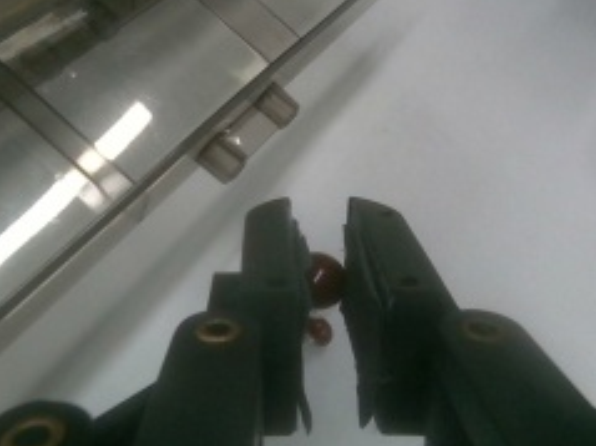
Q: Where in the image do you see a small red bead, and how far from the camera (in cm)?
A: column 330, row 275, 9.4 centimetres
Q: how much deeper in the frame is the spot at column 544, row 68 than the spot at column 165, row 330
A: 11.5 centimetres.
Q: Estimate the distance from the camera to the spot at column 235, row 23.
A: 22.3 centimetres.
